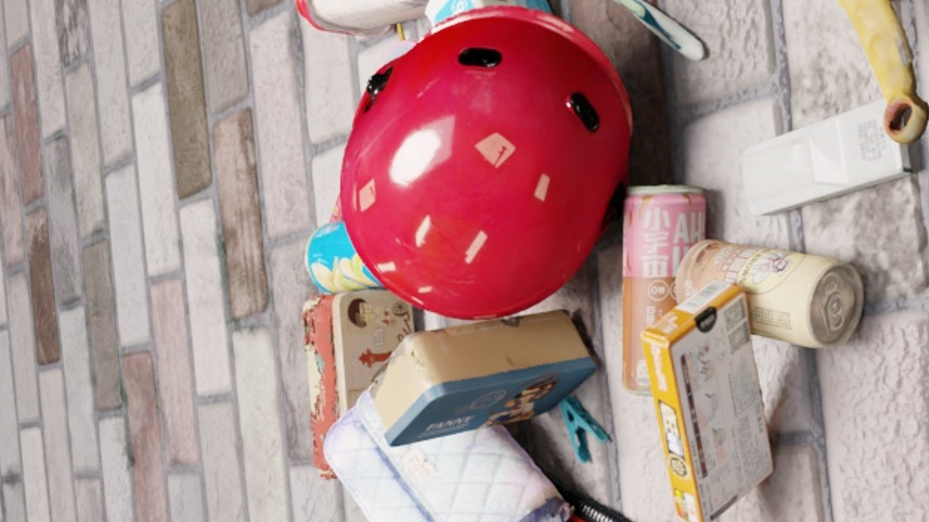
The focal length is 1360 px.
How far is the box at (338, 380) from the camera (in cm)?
123.0
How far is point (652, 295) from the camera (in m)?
0.940
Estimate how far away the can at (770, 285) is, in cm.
89.6
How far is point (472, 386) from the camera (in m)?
1.013
